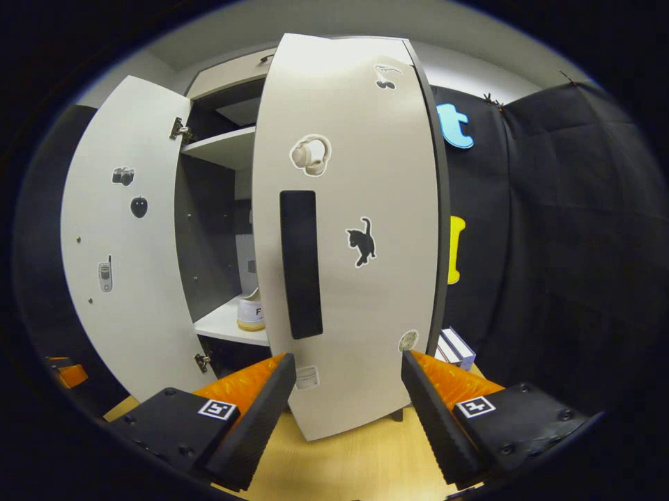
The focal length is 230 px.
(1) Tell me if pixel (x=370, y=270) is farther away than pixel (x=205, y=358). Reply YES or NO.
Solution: NO
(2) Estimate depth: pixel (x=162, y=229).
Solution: About 32.7 centimeters
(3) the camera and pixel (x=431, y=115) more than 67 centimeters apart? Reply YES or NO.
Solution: NO
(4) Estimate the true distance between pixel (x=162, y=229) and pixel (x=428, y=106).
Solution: About 53.8 centimeters
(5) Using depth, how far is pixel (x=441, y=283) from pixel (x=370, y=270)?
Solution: About 13.6 centimeters
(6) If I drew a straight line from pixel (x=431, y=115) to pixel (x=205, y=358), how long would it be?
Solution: About 71.9 centimeters
